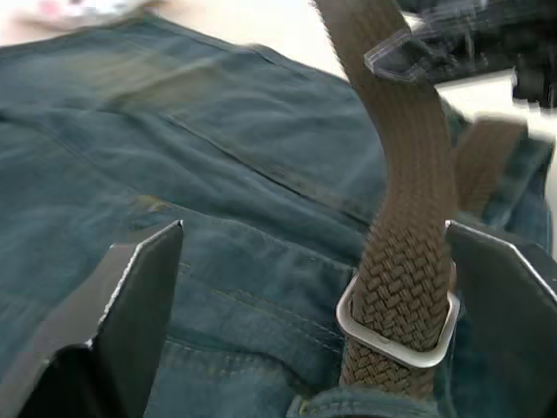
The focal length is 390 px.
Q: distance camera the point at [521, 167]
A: 24.0 centimetres
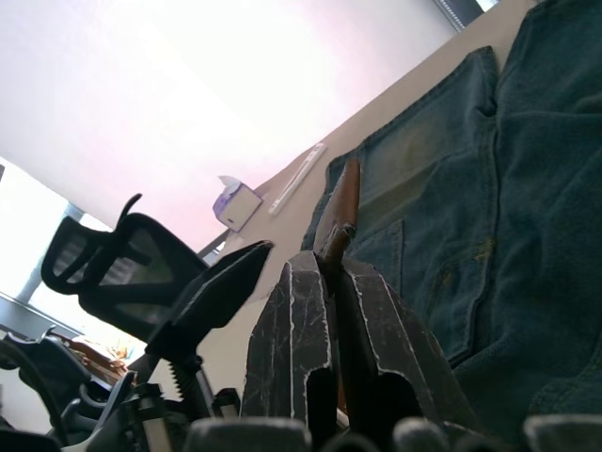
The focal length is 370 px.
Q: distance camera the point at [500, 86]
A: 32.7 centimetres
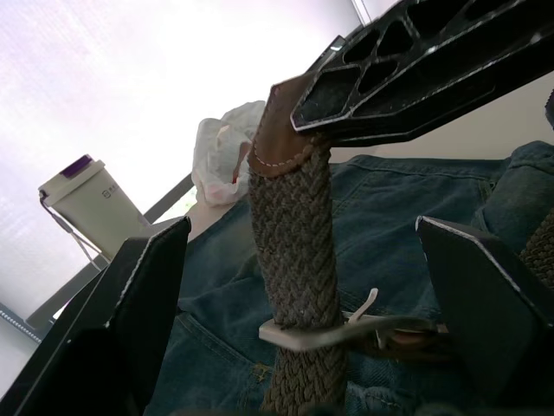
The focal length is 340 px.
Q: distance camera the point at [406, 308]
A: 20.9 centimetres
